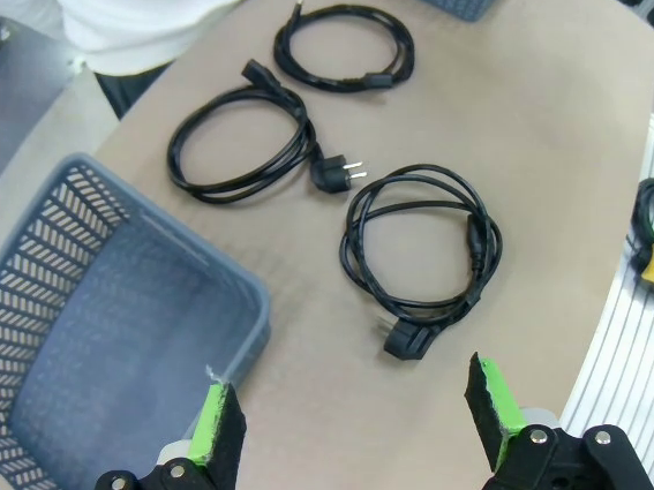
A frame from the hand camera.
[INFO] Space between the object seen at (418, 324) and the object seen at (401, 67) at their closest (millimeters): 91 millimeters
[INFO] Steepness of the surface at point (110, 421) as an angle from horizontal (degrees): 1 degree
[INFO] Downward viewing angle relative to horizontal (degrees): 73 degrees
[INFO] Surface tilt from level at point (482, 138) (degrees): 0 degrees
